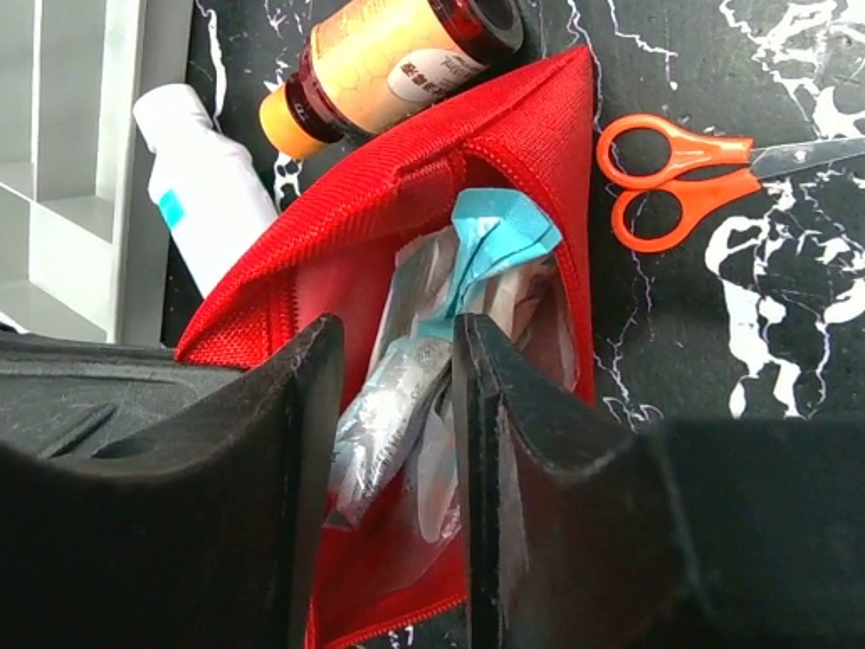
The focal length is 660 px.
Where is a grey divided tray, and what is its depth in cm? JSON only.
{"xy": [79, 2], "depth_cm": 32.7}
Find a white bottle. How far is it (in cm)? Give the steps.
Position in the image: (214, 202)
Edges: (156, 204), (249, 156)
Size in the image = √((249 − 156)² + (204 − 156)²) = 105 px
Physical size ≈ 4.3 cm
Depth = focal length × physical size ÷ size in the image = 660 × 4.3 ÷ 105 = 27.0 cm
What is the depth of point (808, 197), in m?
0.19
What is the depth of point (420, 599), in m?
0.16
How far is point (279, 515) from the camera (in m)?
0.09
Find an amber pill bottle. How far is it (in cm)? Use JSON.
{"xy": [437, 19], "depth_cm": 19.9}
